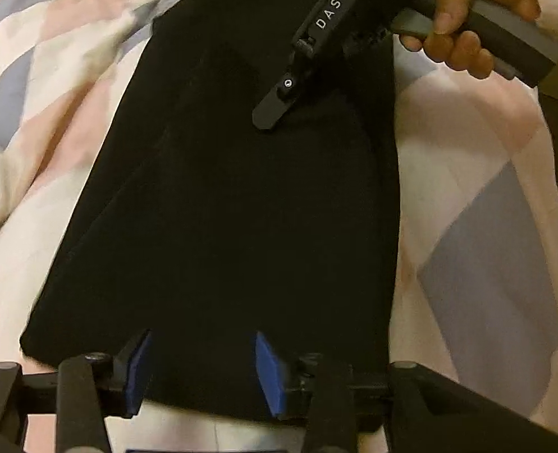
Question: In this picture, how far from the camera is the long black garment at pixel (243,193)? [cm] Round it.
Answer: The long black garment at pixel (243,193) sits about 27 cm away.

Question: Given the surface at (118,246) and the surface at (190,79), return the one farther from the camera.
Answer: My answer is the surface at (190,79).

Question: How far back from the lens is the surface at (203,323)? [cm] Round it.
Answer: Estimated at 22 cm.

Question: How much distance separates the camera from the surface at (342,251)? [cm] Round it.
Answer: Close to 26 cm.

